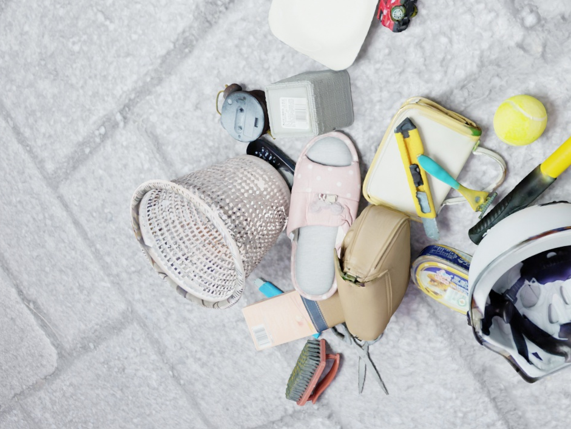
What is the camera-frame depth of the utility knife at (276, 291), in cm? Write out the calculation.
Edge pixels: (255, 279), (320, 333)
Actual size parallel to the image plane ≈ 15.8 cm
Size in pixels = sqrt((320 - 255)^2 + (333 - 279)^2) = 85 px
Focal length ≈ 560 px
Depth = focal length * actual size / size in pixels = 560 * 15.8 / 85 = 104.1 cm
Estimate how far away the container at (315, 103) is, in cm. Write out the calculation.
Edge pixels: (266, 103), (353, 103)
Actual size parallel to the image plane ≈ 12.7 cm
Size in pixels = 353 - 266 = 87 px
Depth = focal length * actual size / size in pixels = 560 * 12.7 / 87 = 81.7 cm
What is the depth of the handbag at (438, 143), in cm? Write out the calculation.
Edge pixels: (385, 131), (499, 186)
Actual size parallel to the image plane ≈ 18.2 cm
Size in pixels = sqrt((499 - 385)^2 + (186 - 131)^2) = 127 px
Depth = focal length * actual size / size in pixels = 560 * 18.2 / 127 = 80.3 cm
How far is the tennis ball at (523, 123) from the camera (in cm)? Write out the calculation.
Edge pixels: (493, 120), (547, 120)
Actual size parallel to the image plane ≈ 7.0 cm
Size in pixels = 547 - 493 = 54 px
Depth = focal length * actual size / size in pixels = 560 * 7.0 / 54 = 72.6 cm
